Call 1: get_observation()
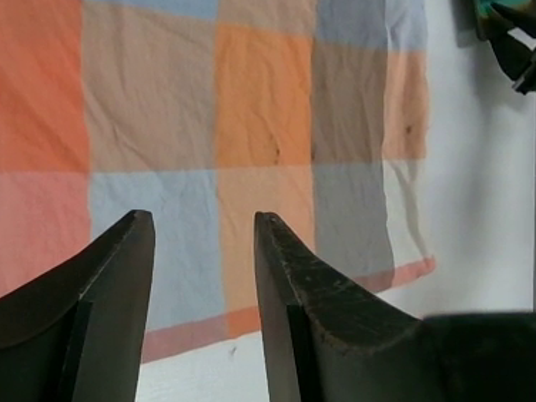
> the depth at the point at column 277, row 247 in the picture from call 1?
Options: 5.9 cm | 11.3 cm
11.3 cm
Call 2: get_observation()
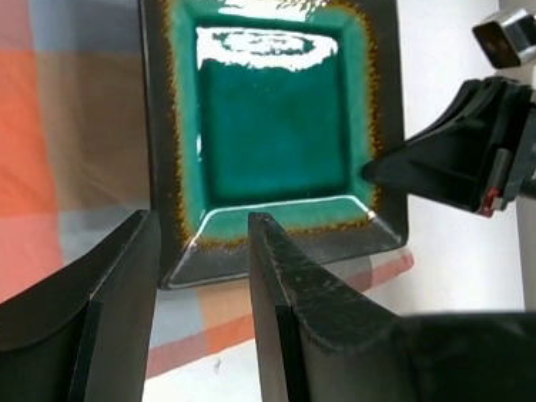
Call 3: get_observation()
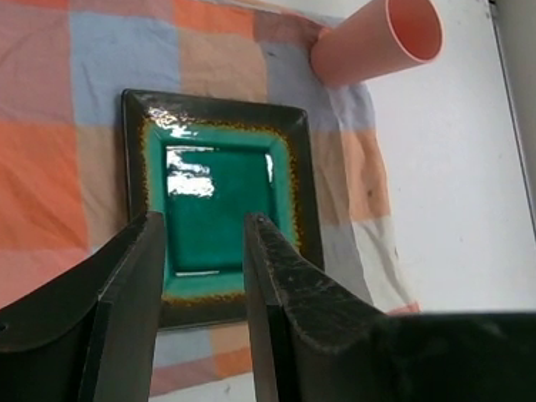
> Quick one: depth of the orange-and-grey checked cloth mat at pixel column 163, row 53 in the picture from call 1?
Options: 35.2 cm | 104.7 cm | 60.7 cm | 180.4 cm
35.2 cm
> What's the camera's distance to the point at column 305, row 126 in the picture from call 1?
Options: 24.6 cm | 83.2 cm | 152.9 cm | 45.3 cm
45.3 cm
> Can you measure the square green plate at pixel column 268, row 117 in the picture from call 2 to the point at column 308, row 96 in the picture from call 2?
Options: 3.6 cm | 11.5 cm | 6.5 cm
3.6 cm
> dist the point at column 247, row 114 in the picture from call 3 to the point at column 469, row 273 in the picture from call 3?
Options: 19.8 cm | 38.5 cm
38.5 cm
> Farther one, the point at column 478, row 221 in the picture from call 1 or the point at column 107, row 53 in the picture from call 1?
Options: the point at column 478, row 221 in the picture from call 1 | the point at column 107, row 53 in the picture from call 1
the point at column 478, row 221 in the picture from call 1
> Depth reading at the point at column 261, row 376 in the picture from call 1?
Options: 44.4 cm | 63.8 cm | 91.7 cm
44.4 cm
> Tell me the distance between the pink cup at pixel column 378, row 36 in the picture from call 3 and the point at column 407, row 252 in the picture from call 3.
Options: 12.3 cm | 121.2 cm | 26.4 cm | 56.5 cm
26.4 cm
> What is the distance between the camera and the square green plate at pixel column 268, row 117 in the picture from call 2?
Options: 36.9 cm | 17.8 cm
36.9 cm
